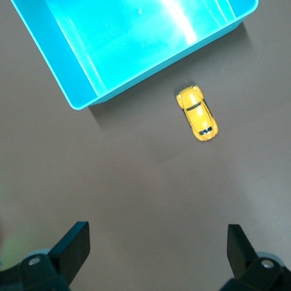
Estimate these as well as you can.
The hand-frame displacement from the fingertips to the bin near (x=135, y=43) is 6.2 centimeters to the left, 23.5 centimeters up and 30.1 centimeters forward.
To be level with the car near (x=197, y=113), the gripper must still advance 27.1 centimeters.
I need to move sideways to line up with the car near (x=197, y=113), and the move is 5.3 centimeters to the right.
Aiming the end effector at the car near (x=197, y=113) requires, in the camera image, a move up.
